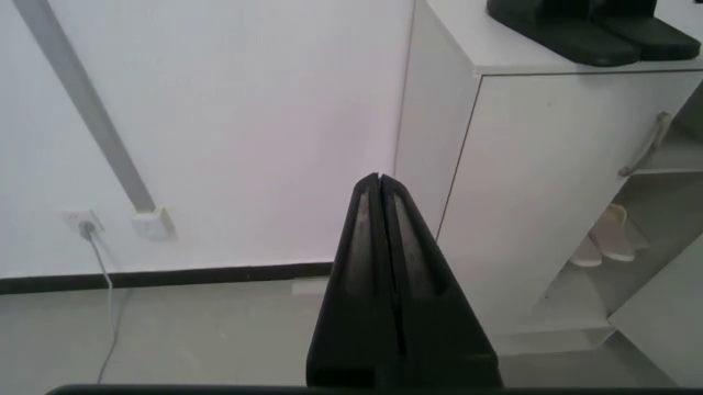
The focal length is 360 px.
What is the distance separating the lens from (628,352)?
78.2cm

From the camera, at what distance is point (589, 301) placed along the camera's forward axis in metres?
0.721

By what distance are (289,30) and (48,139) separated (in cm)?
42.9

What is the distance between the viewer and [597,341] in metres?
0.738

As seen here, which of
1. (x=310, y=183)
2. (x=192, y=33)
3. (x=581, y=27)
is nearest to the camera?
(x=581, y=27)

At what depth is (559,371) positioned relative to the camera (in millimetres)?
755

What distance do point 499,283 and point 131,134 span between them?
24.59 inches

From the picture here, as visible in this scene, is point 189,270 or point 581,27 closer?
point 581,27

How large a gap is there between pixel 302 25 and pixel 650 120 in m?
0.419

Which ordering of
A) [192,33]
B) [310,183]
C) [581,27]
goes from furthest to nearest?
[310,183] → [192,33] → [581,27]

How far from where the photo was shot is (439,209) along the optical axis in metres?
0.413

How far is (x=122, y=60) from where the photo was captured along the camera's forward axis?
0.499 m

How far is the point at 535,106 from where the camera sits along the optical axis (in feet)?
1.039

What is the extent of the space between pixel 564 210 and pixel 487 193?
11.8cm

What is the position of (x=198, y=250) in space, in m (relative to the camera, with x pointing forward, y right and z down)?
(0.770, -0.325, 0.105)

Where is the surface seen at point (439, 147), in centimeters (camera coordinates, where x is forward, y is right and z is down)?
(39.9, 10.1, -6.1)

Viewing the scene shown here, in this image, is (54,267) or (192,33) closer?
(192,33)

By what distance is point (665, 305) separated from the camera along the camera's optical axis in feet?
1.926

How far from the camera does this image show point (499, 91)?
0.302m

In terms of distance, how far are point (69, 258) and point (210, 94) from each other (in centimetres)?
52.5

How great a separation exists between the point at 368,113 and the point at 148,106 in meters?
0.340

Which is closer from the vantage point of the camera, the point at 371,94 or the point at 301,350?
the point at 371,94

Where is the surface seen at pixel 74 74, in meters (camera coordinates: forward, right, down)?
(0.494, -0.382, -0.179)
